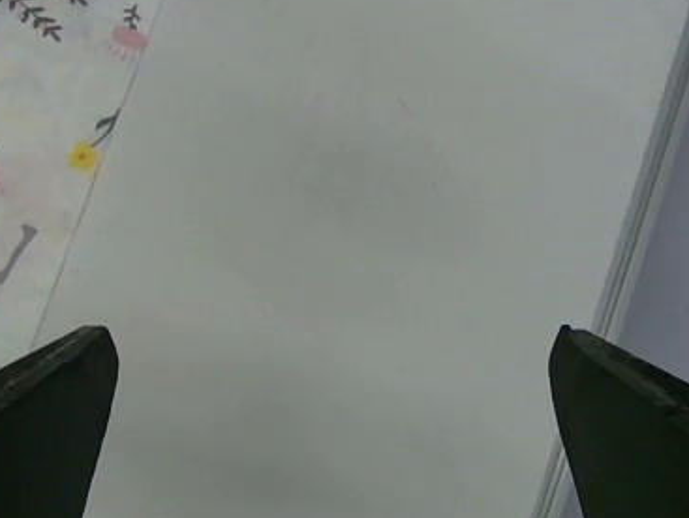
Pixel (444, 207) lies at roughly 0.44 m from the camera.
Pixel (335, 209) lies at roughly 0.42 m from the camera.
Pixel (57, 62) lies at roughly 0.36 m from the camera.
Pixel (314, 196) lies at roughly 0.41 m from the camera.
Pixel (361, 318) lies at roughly 0.42 m from the camera.
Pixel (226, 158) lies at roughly 0.39 m from the camera.
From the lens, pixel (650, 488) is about 0.10 m away.
